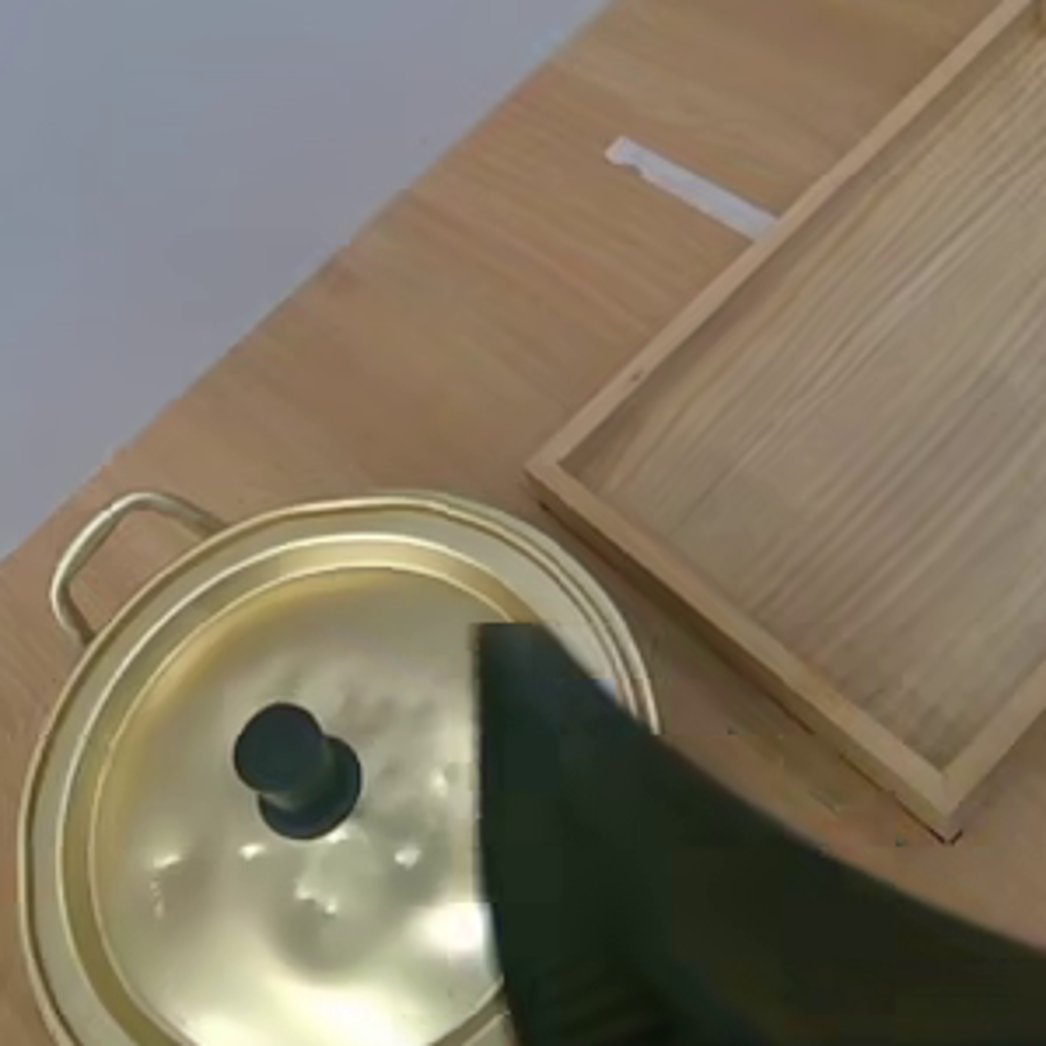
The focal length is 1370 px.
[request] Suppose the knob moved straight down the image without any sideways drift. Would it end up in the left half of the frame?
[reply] Yes.
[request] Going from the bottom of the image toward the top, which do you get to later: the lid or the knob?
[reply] The knob.
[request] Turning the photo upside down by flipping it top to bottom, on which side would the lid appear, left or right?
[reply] Left.
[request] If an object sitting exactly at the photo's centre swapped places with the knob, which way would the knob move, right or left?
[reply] Right.
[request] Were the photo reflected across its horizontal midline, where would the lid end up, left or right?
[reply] Left.
